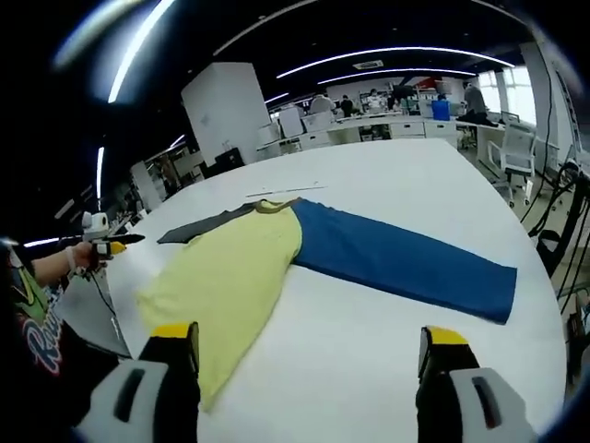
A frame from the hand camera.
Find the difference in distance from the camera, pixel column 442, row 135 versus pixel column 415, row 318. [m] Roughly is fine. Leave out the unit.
1.3
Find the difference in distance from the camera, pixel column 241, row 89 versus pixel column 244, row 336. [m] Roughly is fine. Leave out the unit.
2.2
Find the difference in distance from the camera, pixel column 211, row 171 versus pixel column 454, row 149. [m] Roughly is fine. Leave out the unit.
2.3
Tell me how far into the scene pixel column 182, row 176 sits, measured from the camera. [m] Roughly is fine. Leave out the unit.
4.5
